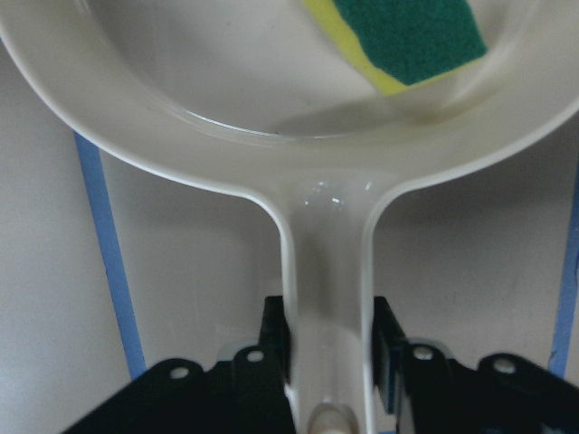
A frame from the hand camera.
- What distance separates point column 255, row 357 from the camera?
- I'd say 109 mm.
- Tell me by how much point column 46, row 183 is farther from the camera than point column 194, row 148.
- Close to 34 mm.
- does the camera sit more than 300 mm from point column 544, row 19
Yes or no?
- no
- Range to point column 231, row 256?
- I'd say 218 mm.
